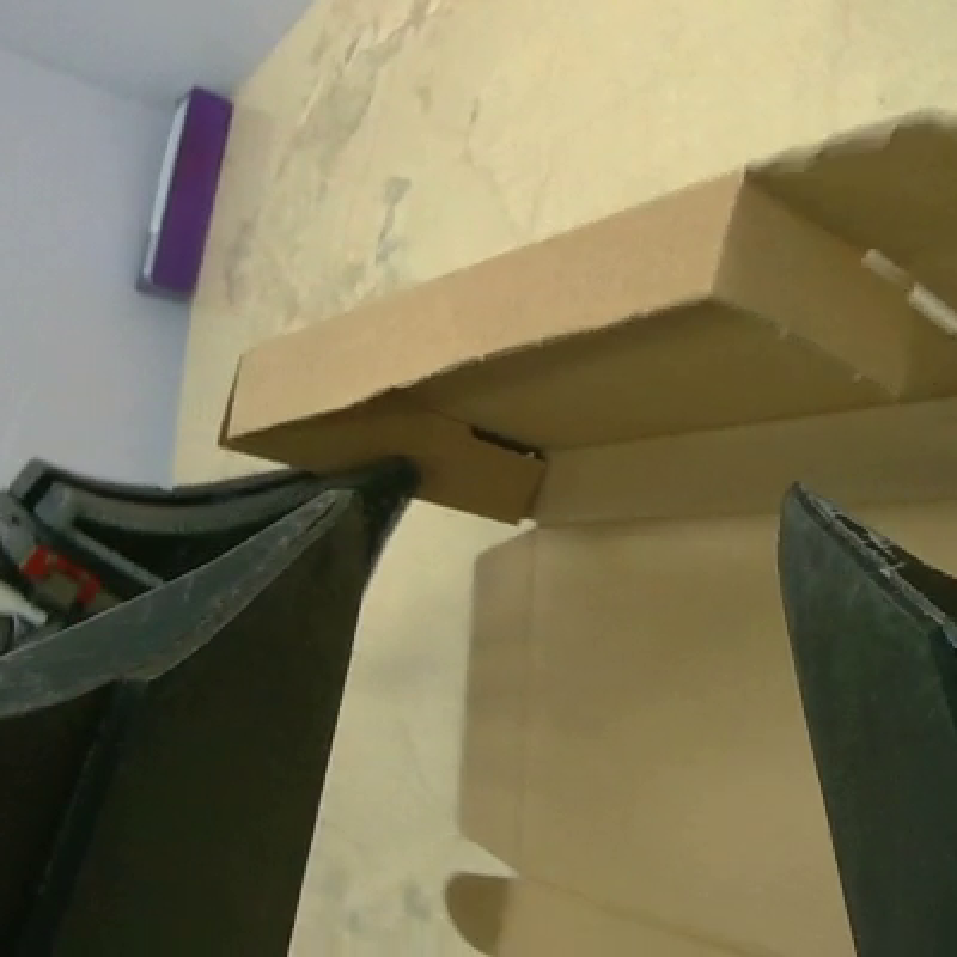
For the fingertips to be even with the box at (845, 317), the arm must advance 4.6 centimeters.
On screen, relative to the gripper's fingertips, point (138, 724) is lower.
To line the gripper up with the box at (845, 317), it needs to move 5.4 centimeters right.
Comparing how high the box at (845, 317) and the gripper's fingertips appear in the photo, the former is higher.
